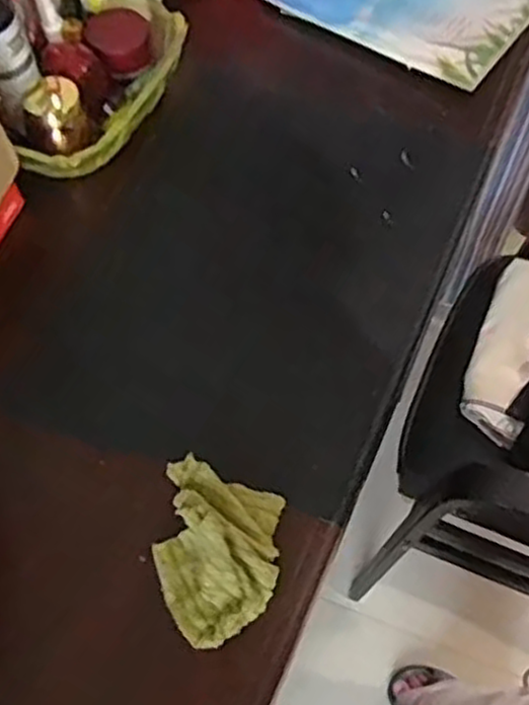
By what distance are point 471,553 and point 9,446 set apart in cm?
62.8

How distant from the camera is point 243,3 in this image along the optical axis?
1005 mm

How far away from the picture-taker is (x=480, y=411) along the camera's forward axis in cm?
102.9

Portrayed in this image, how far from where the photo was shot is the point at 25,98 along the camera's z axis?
854 mm

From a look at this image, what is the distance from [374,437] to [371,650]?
73.5 centimetres

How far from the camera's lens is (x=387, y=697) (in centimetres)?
121.5

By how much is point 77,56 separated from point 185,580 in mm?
561

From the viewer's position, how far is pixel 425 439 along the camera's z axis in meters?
1.042

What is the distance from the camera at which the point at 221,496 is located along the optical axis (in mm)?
634

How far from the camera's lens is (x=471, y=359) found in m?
1.080

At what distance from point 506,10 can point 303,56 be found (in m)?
0.247

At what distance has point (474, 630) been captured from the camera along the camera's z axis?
4.133 ft

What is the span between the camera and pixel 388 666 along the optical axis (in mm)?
1248

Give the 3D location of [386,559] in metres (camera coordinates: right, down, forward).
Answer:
(0.180, 0.306, 1.052)

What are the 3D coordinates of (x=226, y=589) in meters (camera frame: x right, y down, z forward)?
(-0.031, 0.194, 0.588)

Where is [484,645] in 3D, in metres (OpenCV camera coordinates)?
(0.397, 0.527, 1.245)

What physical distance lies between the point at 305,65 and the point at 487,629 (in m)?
0.946
